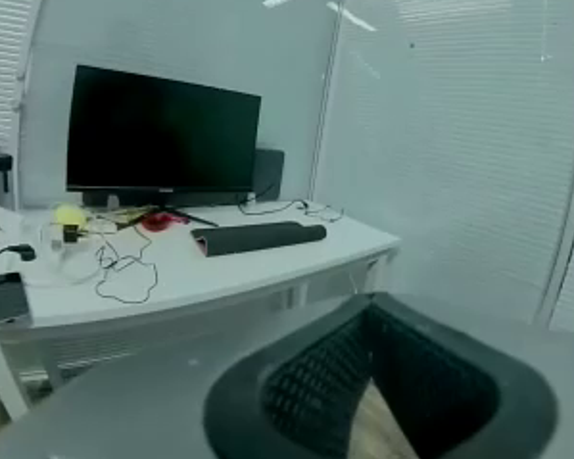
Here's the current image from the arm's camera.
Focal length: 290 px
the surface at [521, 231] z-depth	0.75 metres
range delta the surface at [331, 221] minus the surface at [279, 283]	0.44 metres
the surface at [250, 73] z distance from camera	1.13 metres
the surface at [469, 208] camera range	0.88 metres
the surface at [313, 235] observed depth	0.99 metres
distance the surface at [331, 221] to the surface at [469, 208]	0.56 metres
